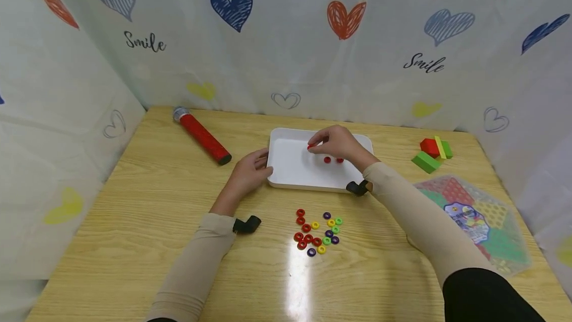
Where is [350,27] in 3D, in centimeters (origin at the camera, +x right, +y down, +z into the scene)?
(12.3, -28.3, 44.9)

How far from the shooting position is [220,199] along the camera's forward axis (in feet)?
1.48

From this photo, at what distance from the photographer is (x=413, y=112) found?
2.241ft

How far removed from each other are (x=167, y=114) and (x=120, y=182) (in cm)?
24.4

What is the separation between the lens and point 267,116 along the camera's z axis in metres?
0.72

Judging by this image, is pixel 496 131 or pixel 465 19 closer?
pixel 465 19

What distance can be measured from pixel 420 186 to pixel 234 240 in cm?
47.7

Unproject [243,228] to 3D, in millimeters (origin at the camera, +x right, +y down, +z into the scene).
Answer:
(-85, 150, 466)

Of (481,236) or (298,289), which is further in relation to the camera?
(481,236)

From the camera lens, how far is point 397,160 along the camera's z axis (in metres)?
0.65

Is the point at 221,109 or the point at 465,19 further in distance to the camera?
the point at 221,109

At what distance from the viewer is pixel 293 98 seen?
2.090 ft

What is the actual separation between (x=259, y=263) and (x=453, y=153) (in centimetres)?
63.4

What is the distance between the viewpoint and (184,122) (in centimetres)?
61.6

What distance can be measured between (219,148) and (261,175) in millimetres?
153

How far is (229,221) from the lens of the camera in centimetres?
43.8

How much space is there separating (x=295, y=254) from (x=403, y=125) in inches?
21.70

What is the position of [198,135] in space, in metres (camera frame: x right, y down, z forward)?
(-0.227, -0.072, 0.603)

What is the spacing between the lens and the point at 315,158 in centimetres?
62.5

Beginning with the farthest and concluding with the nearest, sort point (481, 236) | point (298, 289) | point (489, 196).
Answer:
point (489, 196) → point (481, 236) → point (298, 289)

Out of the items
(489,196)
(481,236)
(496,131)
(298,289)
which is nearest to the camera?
(298,289)

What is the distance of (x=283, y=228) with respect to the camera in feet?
1.64

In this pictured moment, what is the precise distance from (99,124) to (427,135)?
2.849 ft
